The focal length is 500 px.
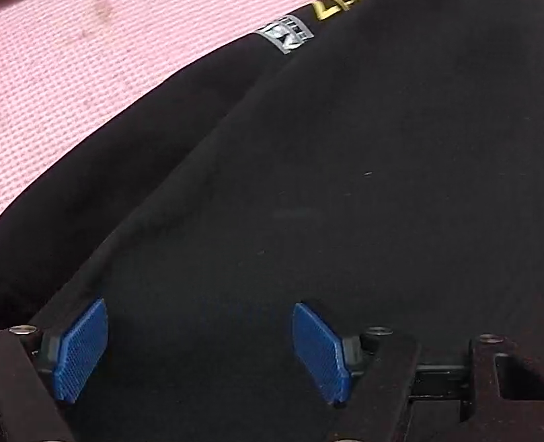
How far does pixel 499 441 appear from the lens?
0.064 m

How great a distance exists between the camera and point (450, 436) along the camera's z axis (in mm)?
66

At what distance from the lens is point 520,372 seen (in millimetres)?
88

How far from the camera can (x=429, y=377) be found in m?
0.099

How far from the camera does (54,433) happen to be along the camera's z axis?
0.207ft

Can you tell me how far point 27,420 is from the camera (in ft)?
0.214
